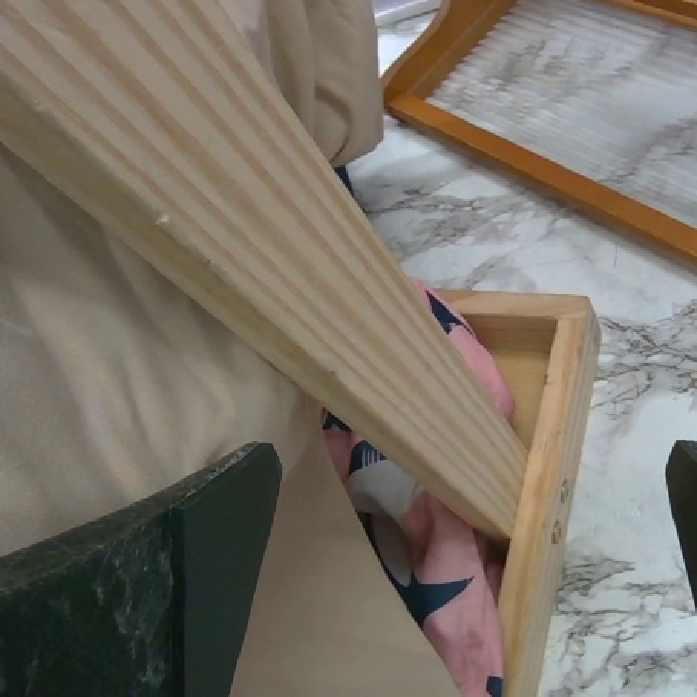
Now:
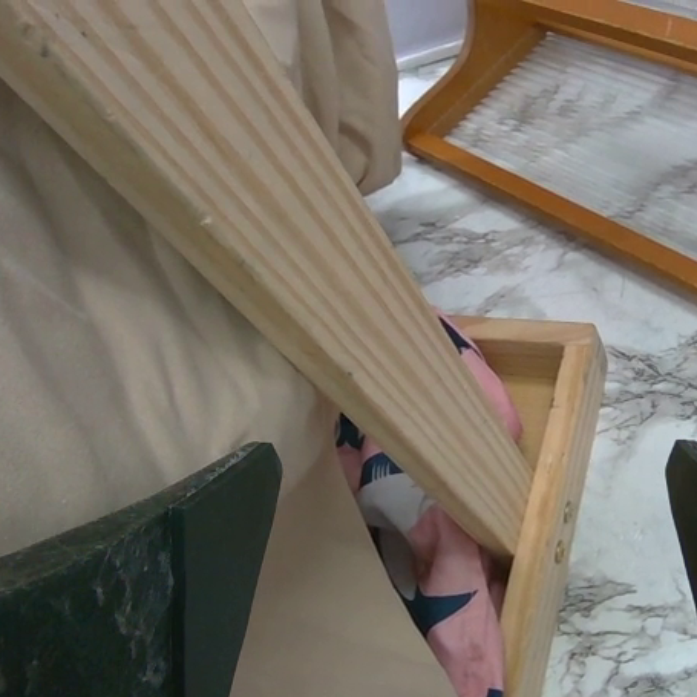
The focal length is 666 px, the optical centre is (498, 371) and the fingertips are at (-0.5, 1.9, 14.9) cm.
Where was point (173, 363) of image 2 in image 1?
[137, 377]
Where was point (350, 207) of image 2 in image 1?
[326, 191]
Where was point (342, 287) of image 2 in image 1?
[319, 280]
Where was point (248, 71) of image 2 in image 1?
[203, 44]
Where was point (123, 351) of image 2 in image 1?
[77, 368]
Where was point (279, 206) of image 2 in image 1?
[244, 197]
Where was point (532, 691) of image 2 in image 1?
[532, 675]
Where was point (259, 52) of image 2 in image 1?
[215, 22]
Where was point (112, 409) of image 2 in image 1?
[66, 437]
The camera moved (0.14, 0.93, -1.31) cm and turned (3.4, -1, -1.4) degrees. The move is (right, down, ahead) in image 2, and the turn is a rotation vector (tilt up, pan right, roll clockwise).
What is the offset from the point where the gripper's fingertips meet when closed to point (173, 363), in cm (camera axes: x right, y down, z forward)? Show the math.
Same point in image 1: (137, 377)
Lens distortion: small
Without the rotation = (137, 377) rotated by (-3.4, 1, 1.4) degrees = (151, 408)
Disparity in y = 408 - 363 = 45 px
Pixels from centre = 408 - 371 = 37 px
Depth = (focal length * move down - pixels from centre * move ahead) / disparity = (666 * 0.93 - 37 * (-1.31)) / 45 = (619.38 - (-48.47)) / 45 = 667.85 / 45 = 14.8 cm
Right of the camera = (x - centre x) * depth / focal length = (173 - 498) * 14.8 / 666 = -7.2 cm
Down from the camera = (y - centre y) * depth / focal length = (363 - 371) * 14.8 / 666 = -0.2 cm
Offset = (right, down, depth) - fingertips = (-7.2, -0.2, 14.8) - (-0.5, 1.9, 14.9) = (-6.7, -2.1, -0.1) cm
If I closed now, would that point be between the fingertips? no
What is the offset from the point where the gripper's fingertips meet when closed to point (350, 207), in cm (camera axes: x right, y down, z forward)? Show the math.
Same point in image 1: (326, 191)
Lens distortion: small
Without the rotation = (326, 191) rotated by (-3.4, 1, 1.4) degrees = (345, 230)
Disparity in y = 230 - 207 = 23 px
Pixels from centre = 230 - 371 = -141 px
Depth = (focal length * move down - pixels from centre * move ahead) / disparity = (666 * 0.93 - (-141) * (-1.31)) / 23 = (619.38 - 184.71) / 23 = 434.67 / 23 = 18.9 cm
Right of the camera = (x - centre x) * depth / focal length = (350 - 498) * 18.9 / 666 = -4.2 cm
Down from the camera = (y - centre y) * depth / focal length = (207 - 371) * 18.9 / 666 = -4.7 cm
Offset = (right, down, depth) - fingertips = (-4.2, -4.7, 18.9) - (-0.5, 1.9, 14.9) = (-3.7, -6.6, 4.0) cm
If I closed now, would that point be between the fingertips? no
